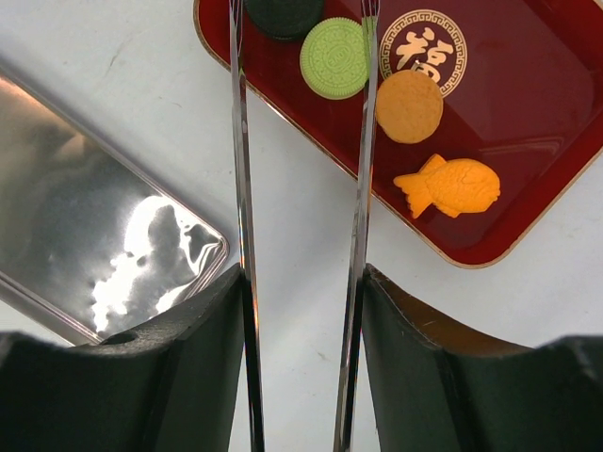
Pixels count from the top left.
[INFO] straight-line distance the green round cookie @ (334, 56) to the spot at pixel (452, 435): 0.20 metres.
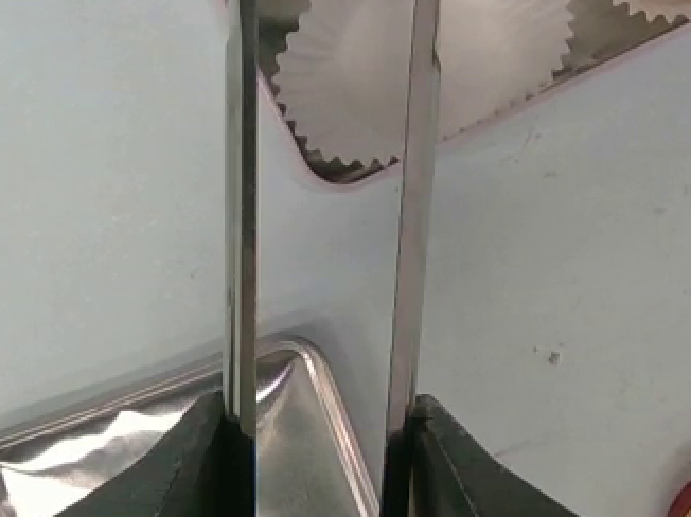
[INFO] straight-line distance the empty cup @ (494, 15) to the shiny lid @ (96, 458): 0.18 metres.
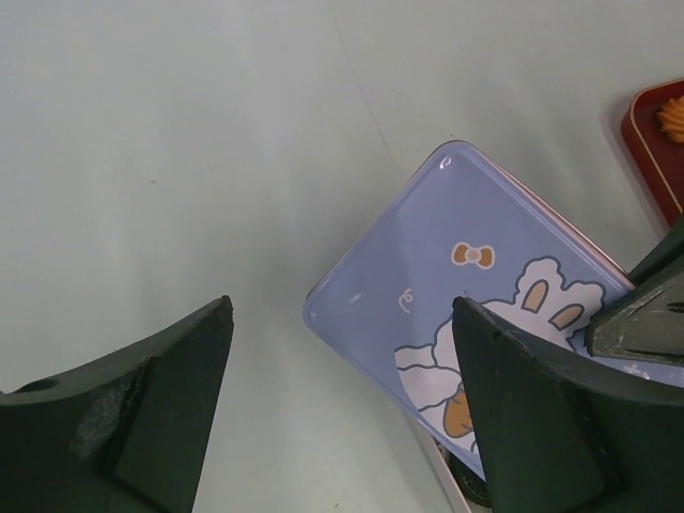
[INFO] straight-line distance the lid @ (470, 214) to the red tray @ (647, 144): 0.26 metres.
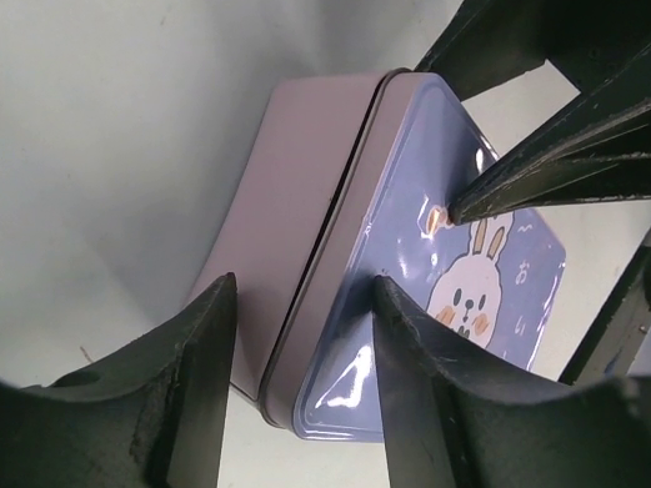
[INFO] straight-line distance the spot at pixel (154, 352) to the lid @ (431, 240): 0.10 metres.
